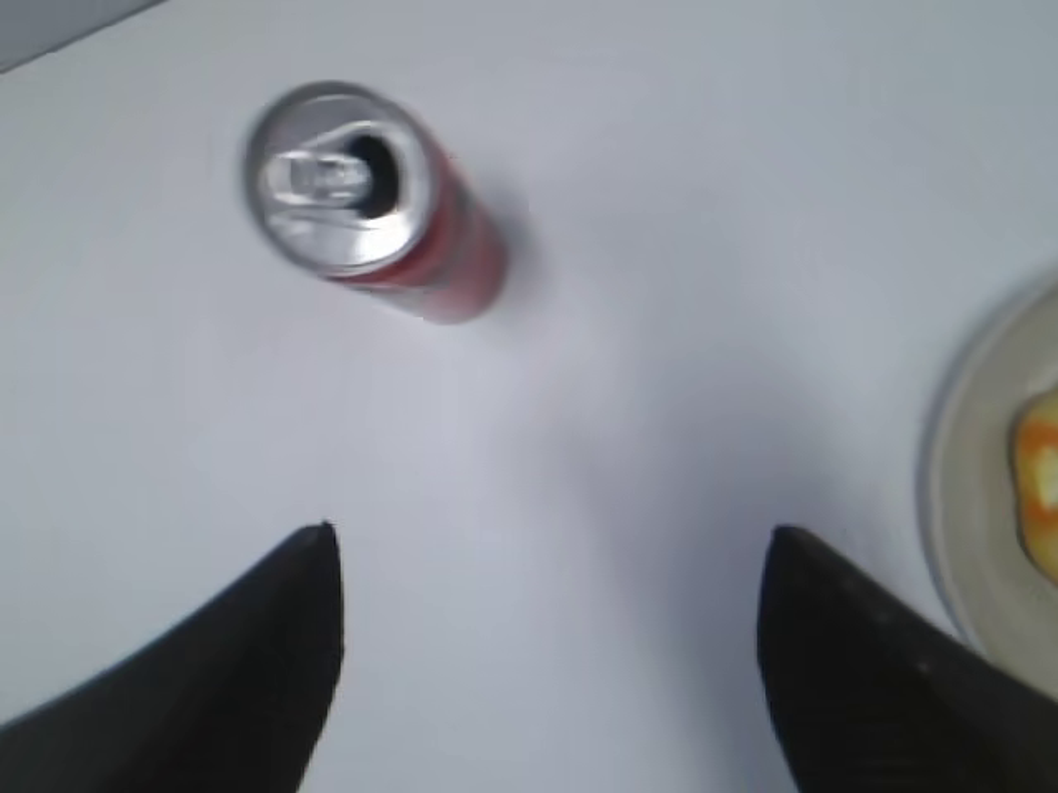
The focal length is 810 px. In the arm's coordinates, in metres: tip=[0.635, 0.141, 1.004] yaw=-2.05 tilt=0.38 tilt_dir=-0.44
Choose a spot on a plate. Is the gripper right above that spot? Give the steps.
Plate: pixel (976, 479)
Going straight down, the gripper lands at: (544, 452)
Gap right in the picture: about 0.163 m
Gap up in the picture: about -0.006 m
Picture right, in the arm's axes = (cos(yaw), sin(yaw)) = (cos(-2.05), sin(-2.05)) = (-0.461, -0.887)
Picture up, in the arm's axes = (-sin(yaw), cos(yaw)) = (0.887, -0.461)
Move = gap right * picture right + gap up * picture up = 0.163 * (-0.461, -0.887) + (-0.006) * (0.887, -0.461) = (-0.080, -0.142) m
Target = tip + move = (0.635, 0.141) + (-0.080, -0.142) = (0.555, -0.001) m
Length of the move = sqrt((-0.080)^2 + (-0.142)^2) = 0.163 m
Lined up (within 0.02 m)? 0.163 >= 0.02, so no
